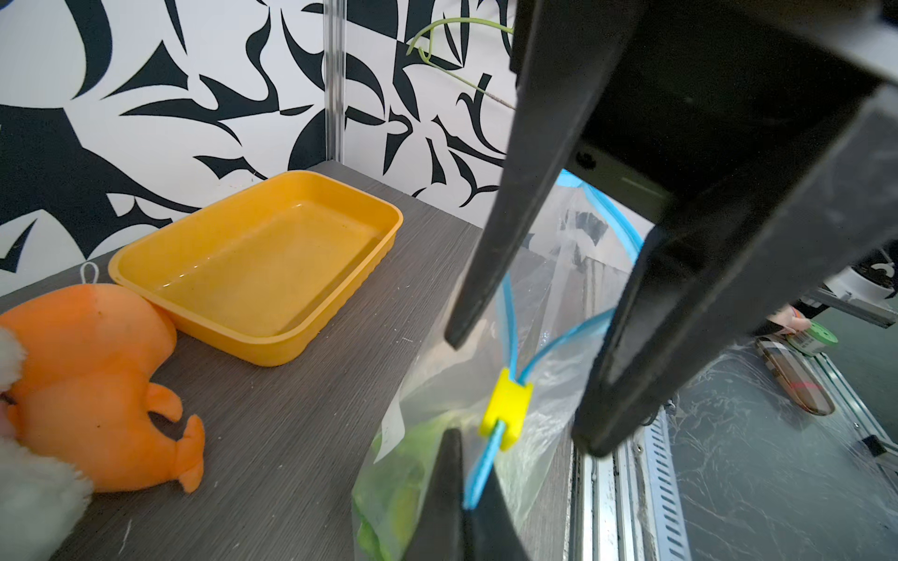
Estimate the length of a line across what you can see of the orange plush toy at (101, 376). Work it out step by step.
Actual span ≈ 17.6 cm
Edges: (94, 284), (111, 490)
Span in the image = √((111 − 94)² + (490 − 284)²) = 207 px
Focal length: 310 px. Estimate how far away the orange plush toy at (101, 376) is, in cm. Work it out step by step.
Depth = focal length × actual span ÷ span in the image = 310 × 17.6 ÷ 207 = 26.4 cm
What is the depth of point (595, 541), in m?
0.345
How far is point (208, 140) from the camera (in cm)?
54.3
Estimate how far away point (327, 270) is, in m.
0.526
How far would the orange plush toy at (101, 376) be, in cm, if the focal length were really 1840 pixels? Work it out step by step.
Depth = focal length × actual span ÷ span in the image = 1840 × 17.6 ÷ 207 = 156.4 cm
